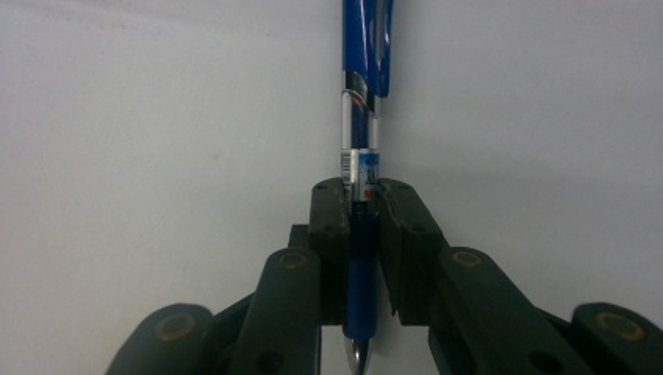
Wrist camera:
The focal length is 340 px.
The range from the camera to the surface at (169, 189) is 5 inches.
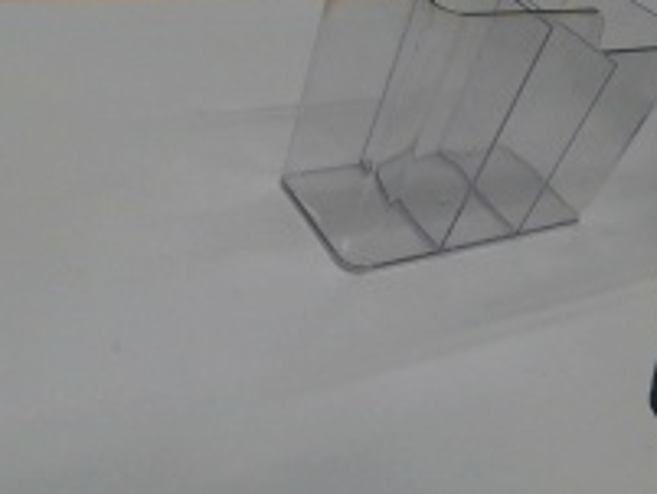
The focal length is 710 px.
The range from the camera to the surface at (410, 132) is 9 inches.
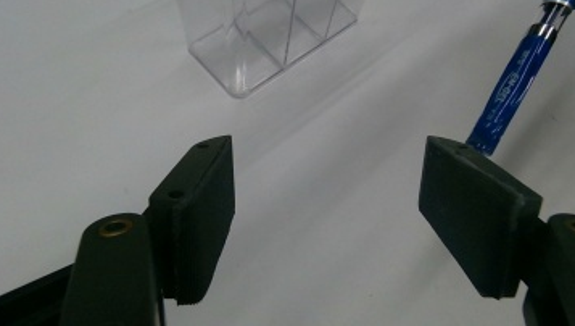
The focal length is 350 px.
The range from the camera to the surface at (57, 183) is 8 inches.
